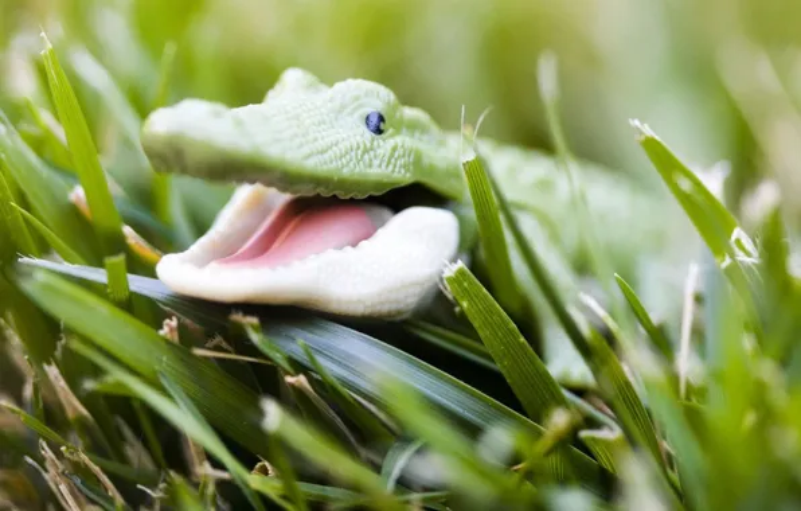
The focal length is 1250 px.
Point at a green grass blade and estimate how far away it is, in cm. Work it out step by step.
Pixel: (343, 357)
Edge pixels: (24, 260), (597, 465)
Size in the image = √((597 − 24)² + (465 − 260)²) = 609 px
Physical size ≈ 8.0 cm
Distance from the camera = focal length × physical size / size in the image = 1250 × 8.0 / 609 = 16.4 cm
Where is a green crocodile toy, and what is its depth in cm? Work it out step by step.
Pixel: (347, 218)
Edge pixels: (153, 166), (690, 238)
Size in the image = √((690 − 153)² + (238 − 166)²) = 542 px
Physical size ≈ 8.0 cm
Distance from the camera = focal length × physical size / size in the image = 1250 × 8.0 / 542 = 18.5 cm
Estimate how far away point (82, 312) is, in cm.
15.9
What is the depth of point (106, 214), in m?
0.187
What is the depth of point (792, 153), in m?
0.244
